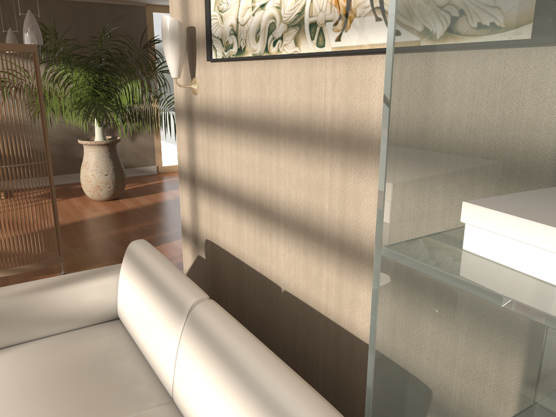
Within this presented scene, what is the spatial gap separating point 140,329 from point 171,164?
19.1 ft

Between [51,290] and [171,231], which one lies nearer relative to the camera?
[51,290]

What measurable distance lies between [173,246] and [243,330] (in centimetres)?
294

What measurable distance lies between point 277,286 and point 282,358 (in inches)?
12.2

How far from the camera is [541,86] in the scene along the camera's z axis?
0.56 m

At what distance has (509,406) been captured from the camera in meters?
0.70

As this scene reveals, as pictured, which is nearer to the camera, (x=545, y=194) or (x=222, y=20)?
(x=545, y=194)

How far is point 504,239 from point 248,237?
1699 mm

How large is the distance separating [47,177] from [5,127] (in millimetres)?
805

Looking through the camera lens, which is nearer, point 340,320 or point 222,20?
point 340,320

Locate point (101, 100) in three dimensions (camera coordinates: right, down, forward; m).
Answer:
(-1.91, -1.17, 5.20)

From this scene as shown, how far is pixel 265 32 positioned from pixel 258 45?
0.21 ft

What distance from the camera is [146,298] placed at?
184 cm

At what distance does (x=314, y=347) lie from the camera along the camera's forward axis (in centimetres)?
176

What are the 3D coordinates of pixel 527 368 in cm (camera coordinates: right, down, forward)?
(36, 23, 70)

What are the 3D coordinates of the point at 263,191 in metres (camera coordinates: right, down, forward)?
(-0.06, -0.07, 1.92)

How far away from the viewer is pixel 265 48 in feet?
5.67

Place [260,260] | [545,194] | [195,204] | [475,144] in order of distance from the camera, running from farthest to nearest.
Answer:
[195,204] → [260,260] → [475,144] → [545,194]

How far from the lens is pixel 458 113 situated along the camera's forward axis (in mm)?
490

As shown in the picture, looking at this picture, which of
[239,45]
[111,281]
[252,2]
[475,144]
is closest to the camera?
[475,144]

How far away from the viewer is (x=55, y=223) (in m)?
3.51

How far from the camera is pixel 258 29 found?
1.75 meters

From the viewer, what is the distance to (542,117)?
0.57 m
